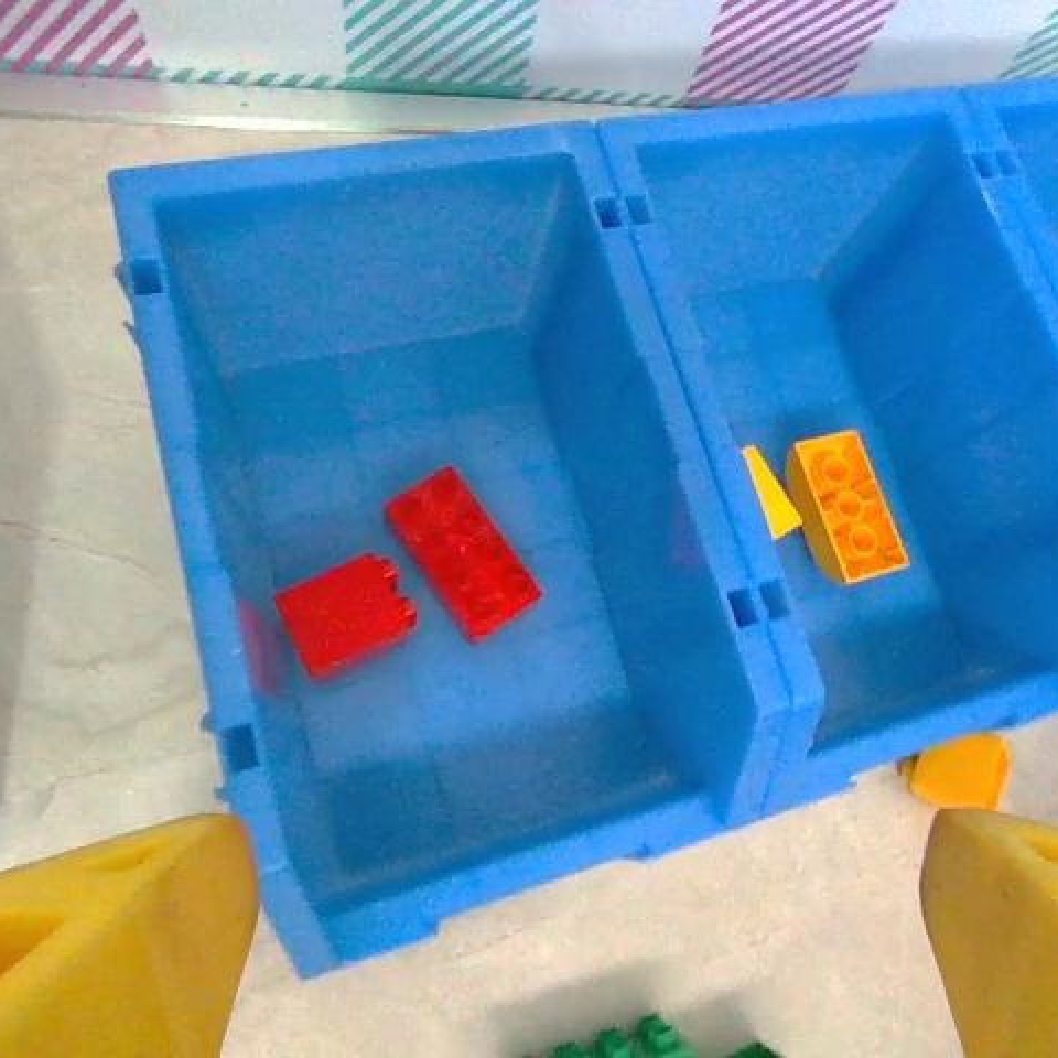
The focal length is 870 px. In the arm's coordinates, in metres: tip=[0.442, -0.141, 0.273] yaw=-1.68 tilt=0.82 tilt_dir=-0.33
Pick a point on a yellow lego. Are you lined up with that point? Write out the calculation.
Yellow lego: at (836, 490)
Going straight down, the gripper lands at: (430, 843)
Offset right in the image: about 0.164 m
Offset up in the image: about 0.143 m
Image right, in the arm's axes = (cos(yaw), sin(yaw)) = (cos(-1.68), sin(-1.68)) = (-0.109, -0.994)
Image up, in the arm's axes = (-sin(yaw), cos(yaw)) = (0.994, -0.109)
Move = offset right * image right + offset up * image up = 0.164 * (-0.109, -0.994) + 0.143 * (0.994, -0.109) = (0.124, -0.179) m
New position = tip + move = (0.442, -0.141) + (0.124, -0.179) = (0.566, -0.320) m
Length of the move = sqrt(0.124^2 + (-0.179)^2) = 0.218 m
Lined up (within 0.02 m)? 0.218 >= 0.02, so no
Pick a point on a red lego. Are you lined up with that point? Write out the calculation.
Red lego: at (483, 583)
Going straight down, the gripper lands at: (430, 843)
Offset right in the image: about 0.014 m
Offset up in the image: about 0.094 m
Image right, in the arm's axes = (cos(yaw), sin(yaw)) = (cos(-1.68), sin(-1.68)) = (-0.109, -0.994)
Image up, in the arm's axes = (-sin(yaw), cos(yaw)) = (0.994, -0.109)
Move = offset right * image right + offset up * image up = 0.014 * (-0.109, -0.994) + 0.094 * (0.994, -0.109) = (0.092, -0.024) m
New position = tip + move = (0.442, -0.141) + (0.092, -0.024) = (0.534, -0.165) m
Length of the move = sqrt(0.092^2 + (-0.024)^2) = 0.095 m
Lined up (within 0.02 m)? 0.095 >= 0.02, so no
